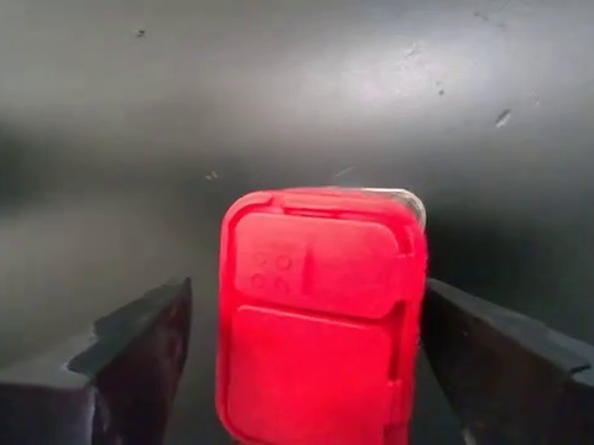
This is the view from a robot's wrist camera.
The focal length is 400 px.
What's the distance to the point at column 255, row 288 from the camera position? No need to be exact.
Roughly 4 inches.

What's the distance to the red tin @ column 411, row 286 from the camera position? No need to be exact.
Roughly 3 inches.

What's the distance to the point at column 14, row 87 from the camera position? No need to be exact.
Roughly 8 inches.

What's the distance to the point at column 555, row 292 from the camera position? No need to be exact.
Roughly 6 inches.

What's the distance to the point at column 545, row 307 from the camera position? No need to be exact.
Roughly 6 inches.

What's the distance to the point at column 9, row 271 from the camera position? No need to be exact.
Roughly 9 inches.

